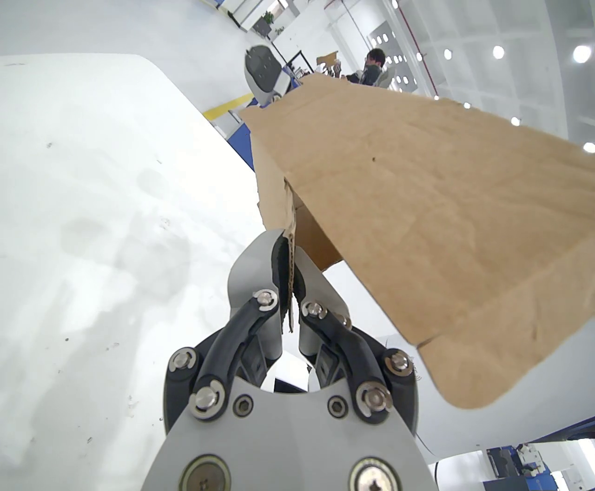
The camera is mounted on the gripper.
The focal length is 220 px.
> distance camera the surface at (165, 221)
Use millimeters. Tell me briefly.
349 mm or so.
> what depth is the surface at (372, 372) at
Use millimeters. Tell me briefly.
Maybe 66 mm.
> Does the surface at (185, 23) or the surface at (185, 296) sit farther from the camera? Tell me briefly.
Probably the surface at (185, 23).
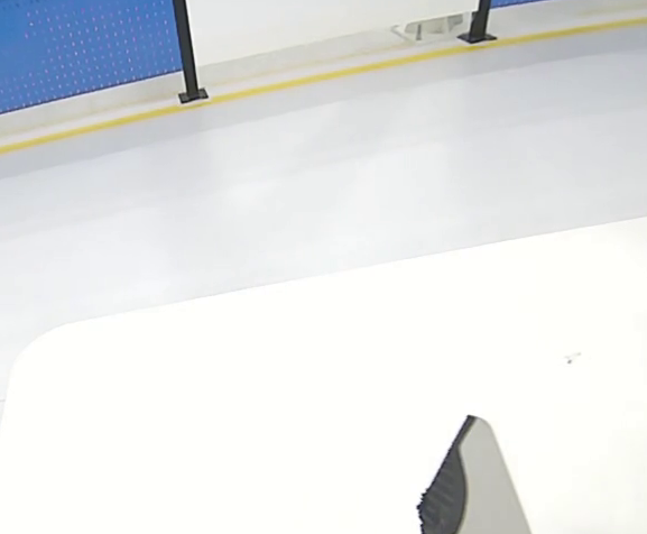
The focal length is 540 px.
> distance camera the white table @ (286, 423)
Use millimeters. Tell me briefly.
336 mm or so.
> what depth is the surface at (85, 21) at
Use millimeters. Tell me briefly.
Maybe 2626 mm.
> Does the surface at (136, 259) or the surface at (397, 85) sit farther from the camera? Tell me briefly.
Probably the surface at (397, 85).
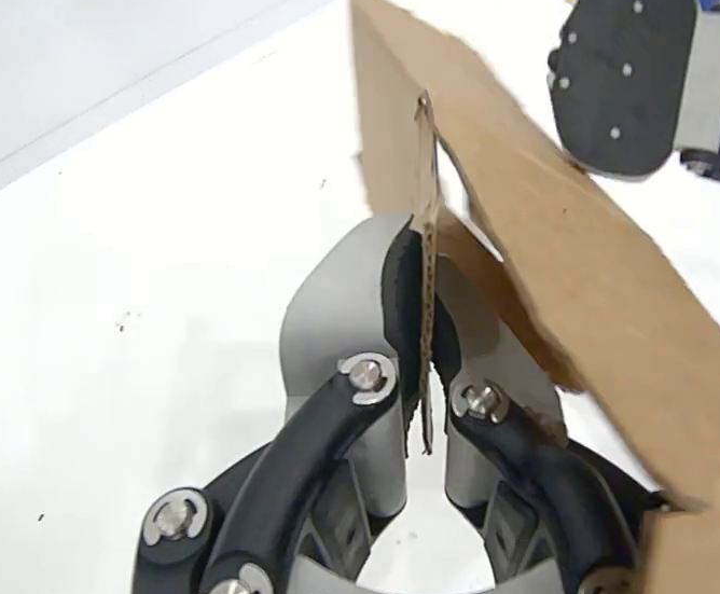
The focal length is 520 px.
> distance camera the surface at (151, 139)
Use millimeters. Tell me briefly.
409 mm or so.
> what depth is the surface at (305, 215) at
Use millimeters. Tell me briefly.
Maybe 402 mm.
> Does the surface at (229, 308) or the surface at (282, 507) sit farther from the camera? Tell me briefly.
Probably the surface at (229, 308).
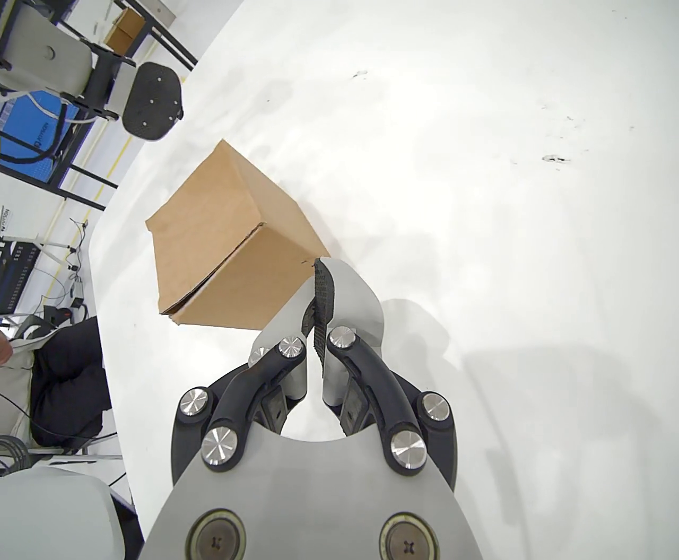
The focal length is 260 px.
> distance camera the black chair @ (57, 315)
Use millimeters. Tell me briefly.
2010 mm or so.
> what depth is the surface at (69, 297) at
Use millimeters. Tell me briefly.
Maybe 2252 mm.
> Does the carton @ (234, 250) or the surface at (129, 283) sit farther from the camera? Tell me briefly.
Probably the surface at (129, 283).
